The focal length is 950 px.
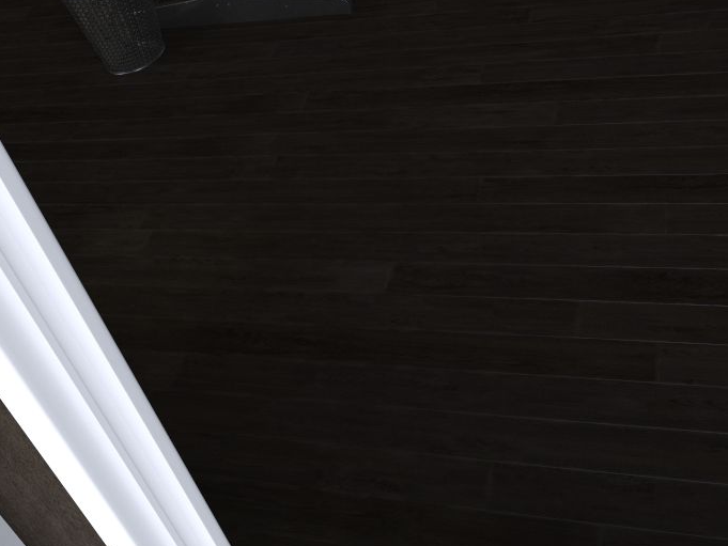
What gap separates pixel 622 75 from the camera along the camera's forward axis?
275cm

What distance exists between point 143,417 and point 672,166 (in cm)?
235

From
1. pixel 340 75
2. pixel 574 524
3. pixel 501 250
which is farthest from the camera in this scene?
pixel 340 75

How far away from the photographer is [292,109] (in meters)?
3.00

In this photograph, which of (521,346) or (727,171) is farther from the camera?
(727,171)

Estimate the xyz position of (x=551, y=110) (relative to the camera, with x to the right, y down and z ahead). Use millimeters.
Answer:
(533, -464, 2706)

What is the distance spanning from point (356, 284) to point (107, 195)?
97cm

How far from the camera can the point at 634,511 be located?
181 centimetres

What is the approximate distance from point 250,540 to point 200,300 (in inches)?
28.5

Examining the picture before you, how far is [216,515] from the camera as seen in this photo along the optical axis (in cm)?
199

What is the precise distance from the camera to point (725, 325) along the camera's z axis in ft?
6.74

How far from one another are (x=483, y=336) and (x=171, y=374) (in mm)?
751

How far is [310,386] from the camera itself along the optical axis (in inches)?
85.5

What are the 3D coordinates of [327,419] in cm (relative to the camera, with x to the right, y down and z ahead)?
(-8, 32, 210)

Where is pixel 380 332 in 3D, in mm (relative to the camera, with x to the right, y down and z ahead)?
(37, 139, 2243)

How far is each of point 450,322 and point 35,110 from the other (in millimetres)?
1938

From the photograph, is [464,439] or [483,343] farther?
[483,343]

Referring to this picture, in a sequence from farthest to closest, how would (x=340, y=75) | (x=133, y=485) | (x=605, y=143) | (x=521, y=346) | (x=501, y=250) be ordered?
(x=340, y=75) → (x=605, y=143) → (x=501, y=250) → (x=521, y=346) → (x=133, y=485)

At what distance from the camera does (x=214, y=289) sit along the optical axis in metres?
2.47

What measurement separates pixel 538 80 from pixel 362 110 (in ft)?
1.75

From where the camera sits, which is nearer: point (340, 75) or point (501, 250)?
point (501, 250)

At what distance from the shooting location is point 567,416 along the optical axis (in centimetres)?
198

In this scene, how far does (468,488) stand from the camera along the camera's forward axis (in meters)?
1.91
